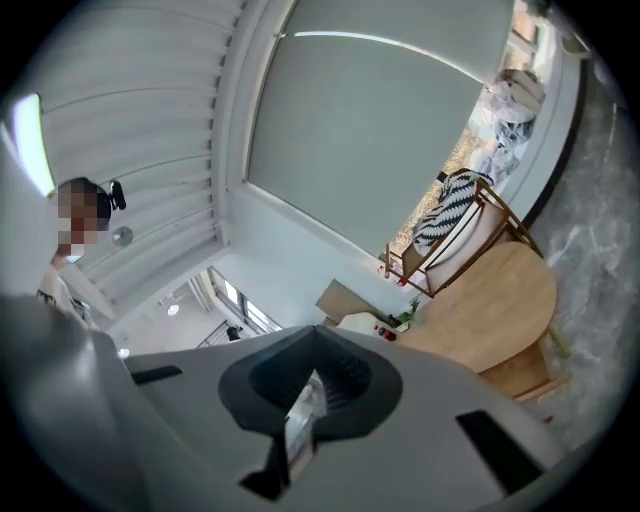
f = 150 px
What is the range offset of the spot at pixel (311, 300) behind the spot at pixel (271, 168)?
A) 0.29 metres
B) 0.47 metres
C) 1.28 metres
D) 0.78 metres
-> B
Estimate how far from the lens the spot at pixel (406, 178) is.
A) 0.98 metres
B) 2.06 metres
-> A
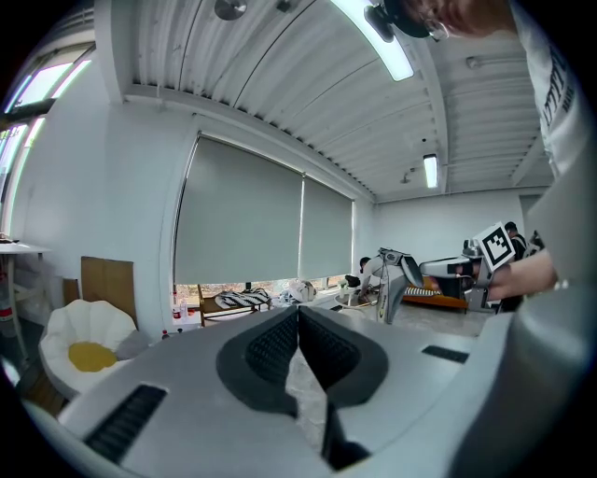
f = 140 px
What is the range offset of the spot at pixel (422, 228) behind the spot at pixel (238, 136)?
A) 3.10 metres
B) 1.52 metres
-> B
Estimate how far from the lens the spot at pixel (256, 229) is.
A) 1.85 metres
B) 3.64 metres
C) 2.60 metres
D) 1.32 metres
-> A
